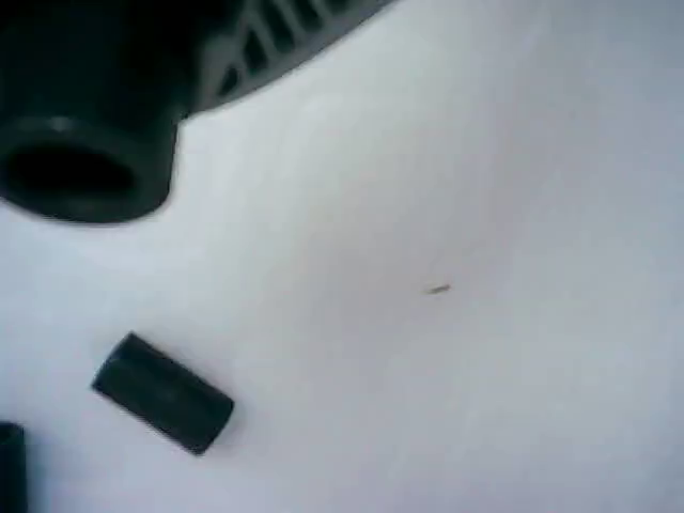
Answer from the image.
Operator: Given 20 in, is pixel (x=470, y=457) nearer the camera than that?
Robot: Yes.
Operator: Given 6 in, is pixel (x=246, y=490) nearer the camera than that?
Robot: No.
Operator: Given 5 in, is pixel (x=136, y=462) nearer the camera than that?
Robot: No.
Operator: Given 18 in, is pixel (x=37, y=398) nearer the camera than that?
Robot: Yes.
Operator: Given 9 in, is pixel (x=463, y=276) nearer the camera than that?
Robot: No.
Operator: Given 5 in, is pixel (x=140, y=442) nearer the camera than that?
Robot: No.
